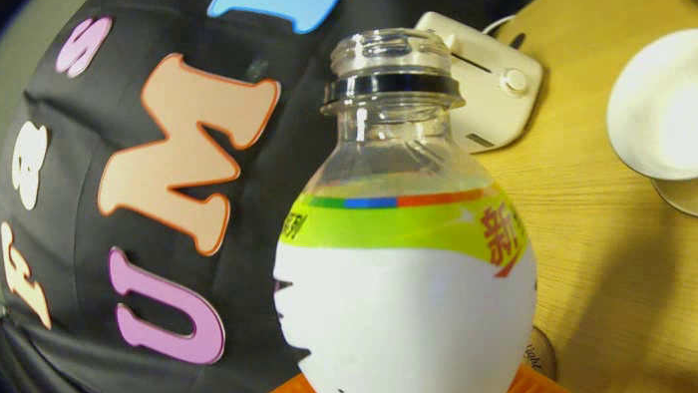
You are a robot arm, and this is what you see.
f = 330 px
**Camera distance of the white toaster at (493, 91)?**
12.4 inches or so.

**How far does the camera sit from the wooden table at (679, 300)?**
3.3 inches from the camera.

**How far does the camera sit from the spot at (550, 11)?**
It's 15.4 inches away.

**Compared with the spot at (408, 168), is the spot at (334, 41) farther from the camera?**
yes

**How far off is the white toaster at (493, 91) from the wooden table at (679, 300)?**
It comes to 11.9 inches.

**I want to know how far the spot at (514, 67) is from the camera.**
12.0 inches or so.

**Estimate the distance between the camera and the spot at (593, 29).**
Around 9.8 inches.

